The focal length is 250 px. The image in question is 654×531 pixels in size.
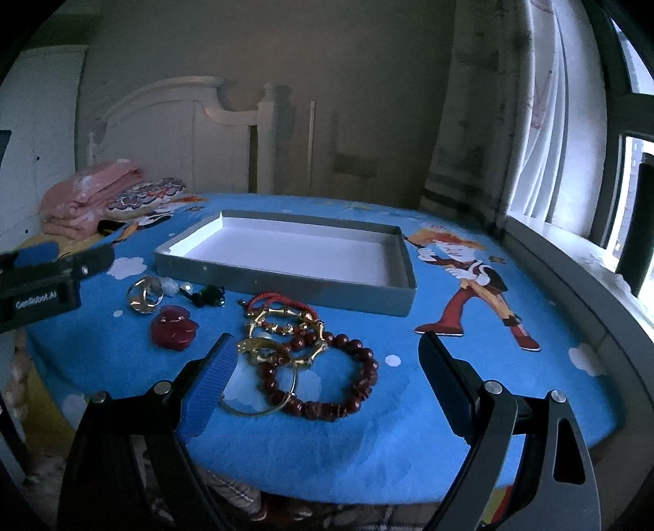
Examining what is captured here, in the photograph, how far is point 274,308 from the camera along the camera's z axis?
233 millimetres

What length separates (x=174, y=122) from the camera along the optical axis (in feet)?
3.077

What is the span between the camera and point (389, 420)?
0.139 metres

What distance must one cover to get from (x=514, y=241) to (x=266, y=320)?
50.5 centimetres

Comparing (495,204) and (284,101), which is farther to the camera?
(284,101)

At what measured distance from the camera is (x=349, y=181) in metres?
1.033

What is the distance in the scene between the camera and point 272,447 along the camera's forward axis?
0.118m

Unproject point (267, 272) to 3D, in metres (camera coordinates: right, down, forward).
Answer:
(-0.057, 0.002, 0.231)

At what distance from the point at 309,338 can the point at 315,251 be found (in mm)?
170

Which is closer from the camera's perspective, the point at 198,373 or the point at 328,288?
the point at 198,373

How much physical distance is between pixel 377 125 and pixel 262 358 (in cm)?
101.9

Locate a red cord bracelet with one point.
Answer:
(278, 302)

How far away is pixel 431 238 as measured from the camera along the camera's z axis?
435mm

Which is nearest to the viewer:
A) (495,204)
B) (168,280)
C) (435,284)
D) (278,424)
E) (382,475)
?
(382,475)

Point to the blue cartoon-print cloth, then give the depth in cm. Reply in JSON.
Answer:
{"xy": [408, 422], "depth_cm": 13.7}

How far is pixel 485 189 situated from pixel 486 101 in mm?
289

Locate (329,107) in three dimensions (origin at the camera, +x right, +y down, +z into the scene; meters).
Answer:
(0.001, -0.680, 0.895)

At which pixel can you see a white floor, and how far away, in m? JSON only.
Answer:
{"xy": [293, 251], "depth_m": 0.337}

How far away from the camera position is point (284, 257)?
0.323 meters

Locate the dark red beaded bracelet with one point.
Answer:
(360,392)

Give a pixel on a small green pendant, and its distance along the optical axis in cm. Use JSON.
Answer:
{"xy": [211, 296], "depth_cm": 23.1}

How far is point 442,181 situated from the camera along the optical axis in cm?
70.6
